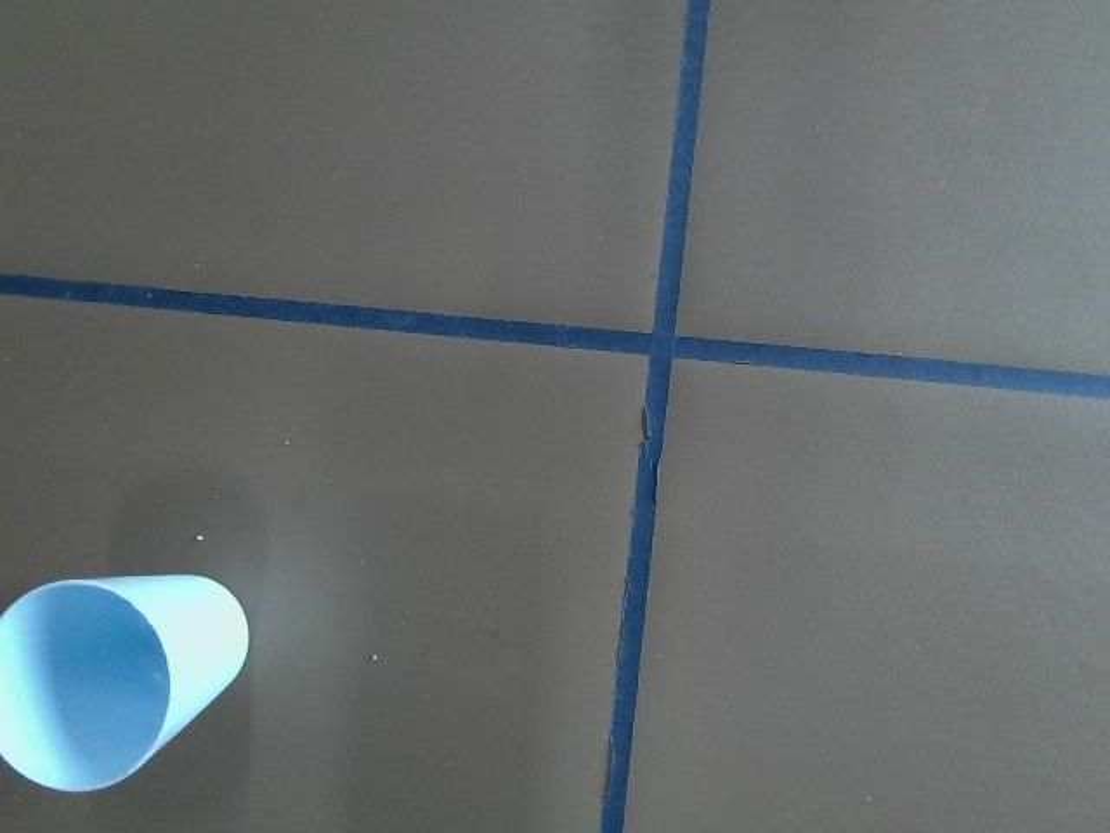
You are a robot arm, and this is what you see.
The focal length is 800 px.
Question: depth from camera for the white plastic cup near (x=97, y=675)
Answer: The camera's distance to the white plastic cup near (x=97, y=675) comes out to 13.7 inches.

